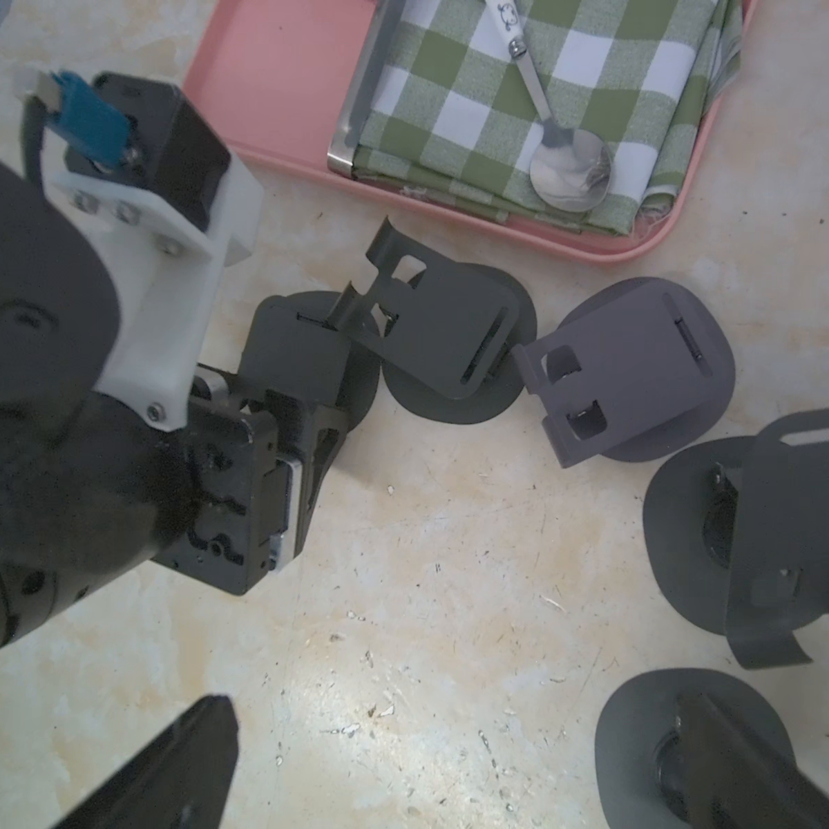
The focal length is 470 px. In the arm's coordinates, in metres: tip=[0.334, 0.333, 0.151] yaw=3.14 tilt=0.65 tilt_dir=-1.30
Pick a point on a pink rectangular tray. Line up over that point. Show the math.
Pink rectangular tray: at (276, 53)
Where the gripper would land: (517, 598)
Error right in the picture ≈ -0.147 m
Error up in the picture ≈ 0.306 m
Picture right, in the arm's axes = (cos(yaw), sin(yaw)) = (cos(3.14), sin(3.14)) = (-1.000, 0.002)
Picture up, in the arm's axes = (-sin(yaw), cos(yaw)) = (-0.002, -1.000)
Move = error right · picture right + error up · picture up = -0.147 · (-1.000, 0.002) + 0.306 · (-0.002, -1.000) = (0.146, -0.306) m
New position = tip + move = (0.334, 0.333) + (0.146, -0.306) = (0.480, 0.027) m
Length of the move = √(0.146² + (-0.306)²) = 0.339 m
Lined up before the move (within 0.02 m)? 0.339 ≥ 0.02, so no
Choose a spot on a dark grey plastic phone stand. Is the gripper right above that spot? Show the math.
Dark grey plastic phone stand: at (769, 513)
Where the gripper would land: (517, 598)
Error right in the picture ≈ 0.080 m
Error up in the picture ≈ 0.038 m
Picture right, in the arm's axes = (cos(yaw), sin(yaw)) = (cos(3.14), sin(3.14)) = (-1.000, 0.002)
Picture up, in the arm's axes = (-sin(yaw), cos(yaw)) = (-0.002, -1.000)
Move = error right · picture right + error up · picture up = 0.080 · (-1.000, 0.002) + 0.038 · (-0.002, -1.000) = (-0.080, -0.038) m
New position = tip + move = (0.334, 0.333) + (-0.080, -0.038) = (0.254, 0.295) m
Length of the move = √((-0.080)² + (-0.038)²) = 0.089 m
Lined up (within 0.02 m)? 0.089 ≥ 0.02, so no
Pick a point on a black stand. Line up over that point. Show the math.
Black stand: at (461, 312)
Where the gripper would land: (517, 598)
Error right in the picture ≈ -0.025 m
Error up in the picture ≈ 0.130 m
Picture right, in the arm's axes = (cos(yaw), sin(yaw)) = (cos(3.14), sin(3.14)) = (-1.000, 0.002)
Picture up, in the arm's axes = (-sin(yaw), cos(yaw)) = (-0.002, -1.000)
Move = error right · picture right + error up · picture up = -0.025 · (-1.000, 0.002) + 0.130 · (-0.002, -1.000) = (0.025, -0.130) m
New position = tip + move = (0.334, 0.333) + (0.025, -0.130) = (0.359, 0.203) m
Length of the move = √(0.025² + (-0.130)²) = 0.132 m
Lined up before the move (within 0.02 m)? 0.132 ≥ 0.02, so no
